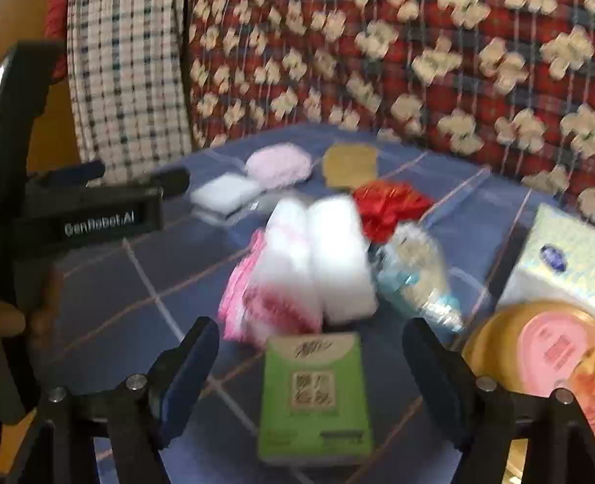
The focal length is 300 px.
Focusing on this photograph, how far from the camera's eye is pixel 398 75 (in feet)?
1.34

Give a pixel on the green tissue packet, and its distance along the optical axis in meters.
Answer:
(314, 398), 0.114 meters

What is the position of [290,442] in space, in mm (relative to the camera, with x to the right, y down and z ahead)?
(-4, 81, 101)

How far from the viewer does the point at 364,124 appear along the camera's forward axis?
0.54 m

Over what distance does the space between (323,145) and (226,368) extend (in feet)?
1.28

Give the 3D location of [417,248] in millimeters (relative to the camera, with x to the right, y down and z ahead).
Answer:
(88, 5, 208)

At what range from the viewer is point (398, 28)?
0.36 m

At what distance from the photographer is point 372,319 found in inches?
7.48

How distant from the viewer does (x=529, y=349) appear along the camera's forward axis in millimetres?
102

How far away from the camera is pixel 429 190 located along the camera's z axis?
0.34 m

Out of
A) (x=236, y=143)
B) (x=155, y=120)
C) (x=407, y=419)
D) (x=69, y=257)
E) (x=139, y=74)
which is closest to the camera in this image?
(x=407, y=419)

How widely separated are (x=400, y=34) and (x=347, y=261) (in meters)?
0.40

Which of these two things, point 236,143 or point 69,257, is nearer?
point 69,257

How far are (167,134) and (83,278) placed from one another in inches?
30.72

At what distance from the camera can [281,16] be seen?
502 millimetres

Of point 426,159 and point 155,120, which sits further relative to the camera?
point 155,120

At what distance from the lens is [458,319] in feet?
0.54

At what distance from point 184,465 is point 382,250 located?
0.629 ft
